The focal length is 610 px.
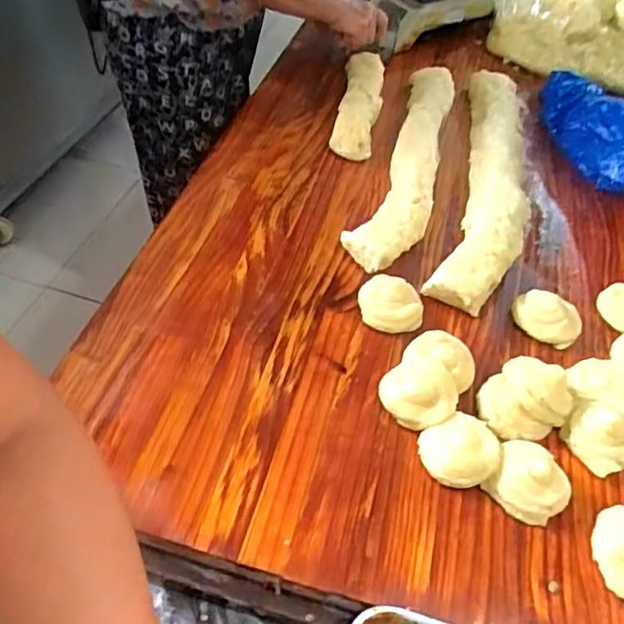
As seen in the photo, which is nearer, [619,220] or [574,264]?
[574,264]

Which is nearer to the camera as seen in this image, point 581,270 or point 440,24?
point 581,270

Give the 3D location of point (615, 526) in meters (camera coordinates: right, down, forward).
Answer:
(0.293, 0.207, 0.589)

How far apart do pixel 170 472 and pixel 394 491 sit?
0.718 ft

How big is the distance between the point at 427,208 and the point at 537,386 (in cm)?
33.5

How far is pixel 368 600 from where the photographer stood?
53.1 centimetres

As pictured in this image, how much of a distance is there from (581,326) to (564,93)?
1.977 feet

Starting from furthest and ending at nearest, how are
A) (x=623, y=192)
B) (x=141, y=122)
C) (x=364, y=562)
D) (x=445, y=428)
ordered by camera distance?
1. (x=141, y=122)
2. (x=623, y=192)
3. (x=445, y=428)
4. (x=364, y=562)

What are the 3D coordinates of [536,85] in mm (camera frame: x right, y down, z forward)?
(517, -521, 1400)

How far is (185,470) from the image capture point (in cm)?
59.2

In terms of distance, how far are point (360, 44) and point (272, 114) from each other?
240 millimetres

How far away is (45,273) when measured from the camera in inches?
67.45

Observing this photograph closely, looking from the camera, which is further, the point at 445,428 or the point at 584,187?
the point at 584,187

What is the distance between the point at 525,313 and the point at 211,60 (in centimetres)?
70.4

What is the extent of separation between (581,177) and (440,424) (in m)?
0.610

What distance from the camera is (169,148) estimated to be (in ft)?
3.899

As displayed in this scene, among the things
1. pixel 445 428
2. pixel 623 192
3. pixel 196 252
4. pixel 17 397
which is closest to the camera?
pixel 17 397

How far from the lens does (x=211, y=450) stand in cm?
61.0

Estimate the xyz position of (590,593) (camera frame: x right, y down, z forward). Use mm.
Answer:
(253, 256, 553)

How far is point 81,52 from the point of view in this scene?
1.998 metres

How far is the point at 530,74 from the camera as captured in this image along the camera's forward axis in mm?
1366

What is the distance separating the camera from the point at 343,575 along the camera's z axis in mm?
540

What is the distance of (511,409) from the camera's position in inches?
25.62
